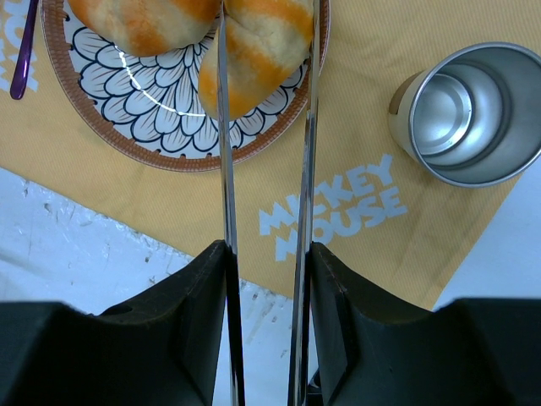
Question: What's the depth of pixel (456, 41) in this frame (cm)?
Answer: 24.0 cm

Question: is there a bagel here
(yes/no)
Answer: Yes

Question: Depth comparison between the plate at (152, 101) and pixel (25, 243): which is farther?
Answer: Pixel (25, 243)

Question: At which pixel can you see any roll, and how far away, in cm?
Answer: (257, 52), 18.1 cm

